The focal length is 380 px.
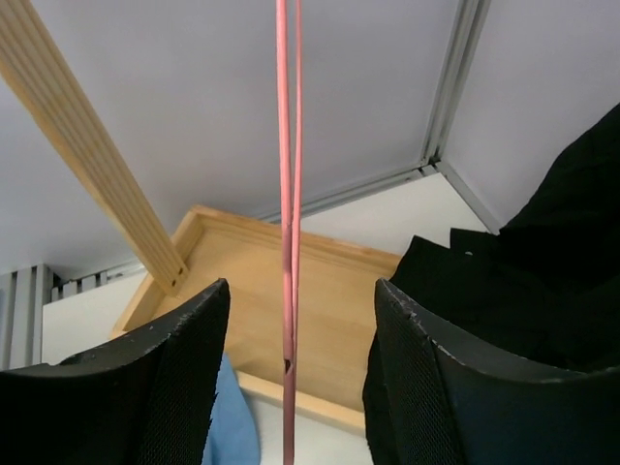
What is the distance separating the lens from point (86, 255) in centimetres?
63.4

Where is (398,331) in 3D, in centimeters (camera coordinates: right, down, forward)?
(2.5, 2.8, 10.9)

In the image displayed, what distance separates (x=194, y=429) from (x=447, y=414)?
0.066 metres

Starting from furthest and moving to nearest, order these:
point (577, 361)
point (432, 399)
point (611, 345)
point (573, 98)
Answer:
1. point (573, 98)
2. point (577, 361)
3. point (611, 345)
4. point (432, 399)

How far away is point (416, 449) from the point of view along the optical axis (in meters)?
0.092

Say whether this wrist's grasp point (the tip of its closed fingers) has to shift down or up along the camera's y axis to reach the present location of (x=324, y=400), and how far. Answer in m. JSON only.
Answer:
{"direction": "down", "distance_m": 0.170}

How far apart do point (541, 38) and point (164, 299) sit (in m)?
0.616

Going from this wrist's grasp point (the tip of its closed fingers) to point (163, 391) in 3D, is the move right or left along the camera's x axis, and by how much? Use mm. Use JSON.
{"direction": "left", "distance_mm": 27}

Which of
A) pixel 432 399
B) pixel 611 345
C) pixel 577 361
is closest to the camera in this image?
pixel 432 399

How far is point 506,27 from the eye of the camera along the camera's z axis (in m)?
0.503

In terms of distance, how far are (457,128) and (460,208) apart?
145 mm

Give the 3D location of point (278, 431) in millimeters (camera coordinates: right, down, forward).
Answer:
(-39, 241, 464)

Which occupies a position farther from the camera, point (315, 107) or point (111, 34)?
point (315, 107)

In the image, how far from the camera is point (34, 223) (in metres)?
0.546

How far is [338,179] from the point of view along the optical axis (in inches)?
28.45

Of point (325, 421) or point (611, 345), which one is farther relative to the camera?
point (325, 421)

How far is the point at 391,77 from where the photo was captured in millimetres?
583

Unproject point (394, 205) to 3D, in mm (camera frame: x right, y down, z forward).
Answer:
(148, -52, 664)

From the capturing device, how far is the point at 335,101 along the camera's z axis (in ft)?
1.897

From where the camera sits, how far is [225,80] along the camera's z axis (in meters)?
0.489

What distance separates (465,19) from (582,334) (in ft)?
1.463

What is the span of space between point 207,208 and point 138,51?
249mm

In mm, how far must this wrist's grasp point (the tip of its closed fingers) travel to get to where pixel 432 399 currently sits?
77

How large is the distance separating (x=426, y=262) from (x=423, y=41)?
1.062 feet

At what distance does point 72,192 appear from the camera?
52.9 cm

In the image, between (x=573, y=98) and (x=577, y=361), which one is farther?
(x=573, y=98)

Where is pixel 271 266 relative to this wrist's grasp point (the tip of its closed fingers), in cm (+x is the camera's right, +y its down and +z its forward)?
(-5.6, 2.9, 44.6)
